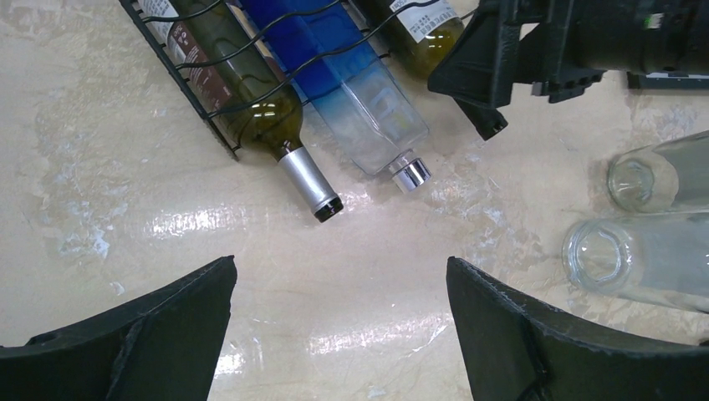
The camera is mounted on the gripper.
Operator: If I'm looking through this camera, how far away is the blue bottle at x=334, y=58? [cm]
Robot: 32.4 centimetres.
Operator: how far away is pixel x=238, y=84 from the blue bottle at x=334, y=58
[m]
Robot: 0.088 metres.
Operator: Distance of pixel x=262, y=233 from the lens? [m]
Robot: 0.368 metres.
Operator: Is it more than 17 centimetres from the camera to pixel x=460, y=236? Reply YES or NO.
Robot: YES.
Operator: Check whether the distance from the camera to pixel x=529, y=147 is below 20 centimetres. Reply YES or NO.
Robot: NO.
